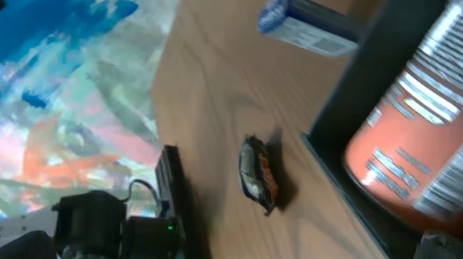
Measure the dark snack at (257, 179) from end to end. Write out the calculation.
Physical size ≈ 7.7 cm
Opposite edges: (245, 140), (268, 215)
Size in the image = √((268 − 245)² + (215 − 140)²) = 78 px
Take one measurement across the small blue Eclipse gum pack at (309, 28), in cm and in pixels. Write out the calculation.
Physical size ≈ 3.6 cm
Opposite edges: (303, 47), (318, 4)
Size in the image = √((318 − 303)² + (47 − 4)²) = 46 px
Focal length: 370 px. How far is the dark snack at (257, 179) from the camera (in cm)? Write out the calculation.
Distance from the camera = focal length × physical size / size in the image = 370 × 7.7 / 78 = 36.5 cm
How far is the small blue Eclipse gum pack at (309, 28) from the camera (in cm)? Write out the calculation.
Distance from the camera = focal length × physical size / size in the image = 370 × 3.6 / 46 = 29.0 cm
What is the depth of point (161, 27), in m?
0.939
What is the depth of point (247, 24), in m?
0.499
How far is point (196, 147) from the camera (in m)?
0.577
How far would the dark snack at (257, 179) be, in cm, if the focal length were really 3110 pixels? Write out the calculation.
Distance from the camera = focal length × physical size / size in the image = 3110 × 7.7 / 78 = 307.0 cm
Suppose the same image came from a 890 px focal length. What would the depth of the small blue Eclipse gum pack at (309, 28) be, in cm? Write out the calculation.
Distance from the camera = focal length × physical size / size in the image = 890 × 3.6 / 46 = 69.7 cm
